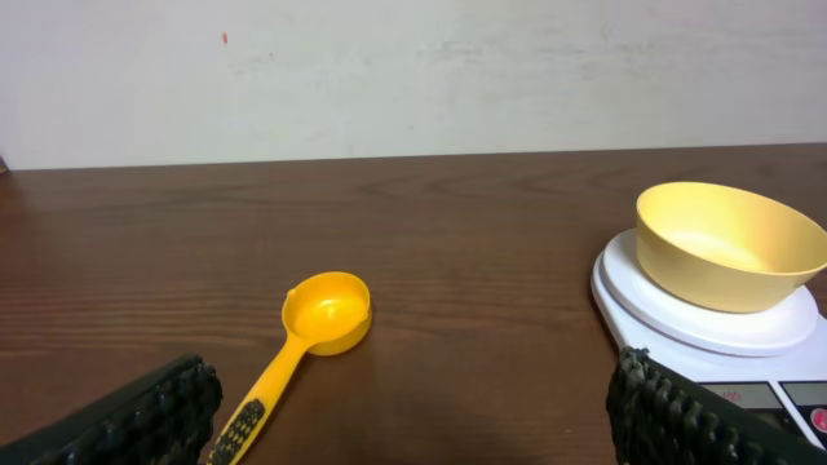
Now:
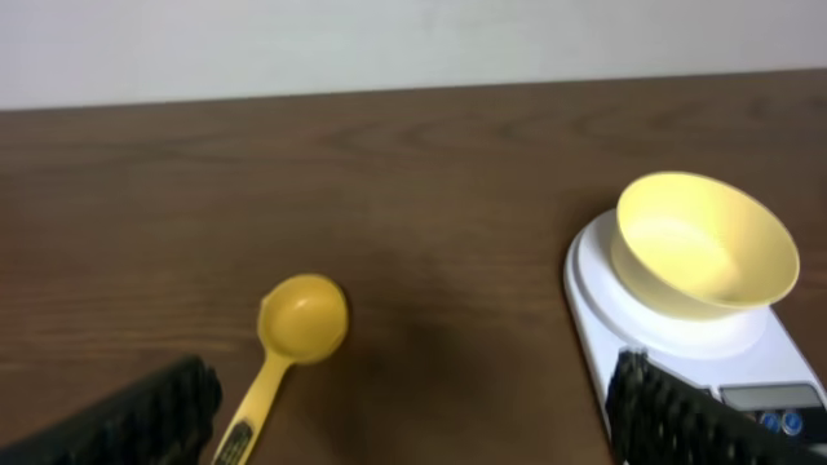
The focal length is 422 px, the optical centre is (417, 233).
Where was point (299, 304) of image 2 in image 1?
[323, 300]
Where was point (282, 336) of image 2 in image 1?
[303, 323]
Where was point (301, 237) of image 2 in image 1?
[329, 257]
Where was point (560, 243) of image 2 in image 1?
[584, 266]
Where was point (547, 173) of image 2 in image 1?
[566, 214]
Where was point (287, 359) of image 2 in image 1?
[307, 341]
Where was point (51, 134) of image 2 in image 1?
[117, 186]
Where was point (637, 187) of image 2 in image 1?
[654, 192]
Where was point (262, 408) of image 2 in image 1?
[278, 386]
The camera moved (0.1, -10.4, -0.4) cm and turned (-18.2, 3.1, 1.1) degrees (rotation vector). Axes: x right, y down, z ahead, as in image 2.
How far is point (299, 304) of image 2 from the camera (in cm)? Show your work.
Same point in image 1: (323, 300)
Lens distortion: small
With the camera's turn undone = (323, 300) rotated by (18.2, -3.1, -1.1) degrees = (299, 167)
Parallax in y = 167 − 304 = -137 px
Pixels from centre = 167 − 233 = -66 px
Depth = (focal length × move down − pixels from centre × move ahead) / parallax = (422 × (-10.4) − (-66) × (-0.4)) / (-137) = (-4388.8 − 26.4) / (-137) = -4415.2 / (-137) = 32.2 cm
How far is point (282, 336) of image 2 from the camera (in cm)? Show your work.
Same point in image 1: (303, 323)
Lens distortion: small
With the camera's turn undone = (303, 323) rotated by (18.2, -3.1, -1.1) degrees = (281, 190)
Parallax in y = 190 − 336 = -146 px
Pixels from centre = 190 − 233 = -43 px
Depth = (focal length × move down − pixels from centre × move ahead) / parallax = (422 × (-10.4) − (-43) × (-0.4)) / (-146) = (-4388.8 − 17.2) / (-146) = -4406 / (-146) = 30.2 cm
